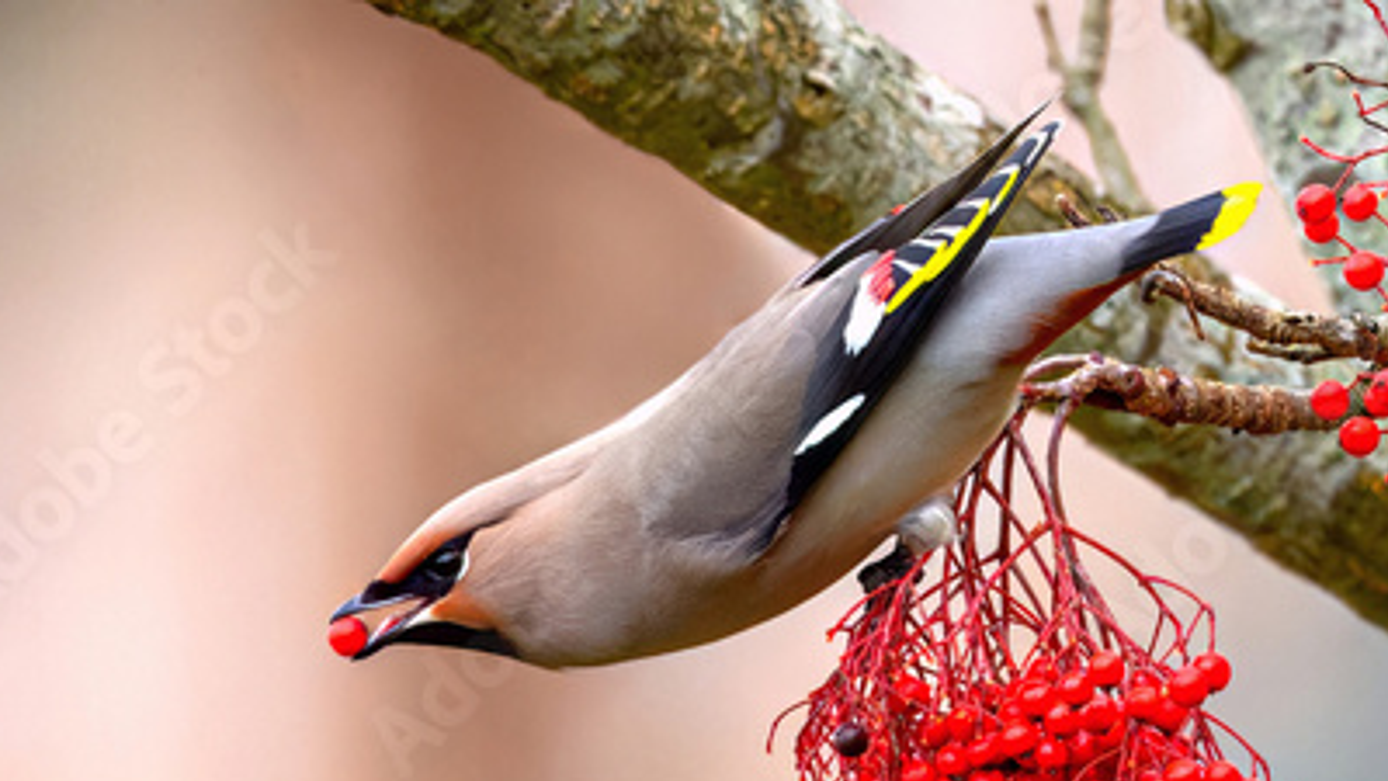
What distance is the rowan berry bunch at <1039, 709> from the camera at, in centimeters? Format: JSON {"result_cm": 48.4}
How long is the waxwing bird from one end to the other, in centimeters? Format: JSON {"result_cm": 18.7}
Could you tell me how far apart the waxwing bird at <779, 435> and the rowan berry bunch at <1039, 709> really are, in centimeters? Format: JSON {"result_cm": 7.7}
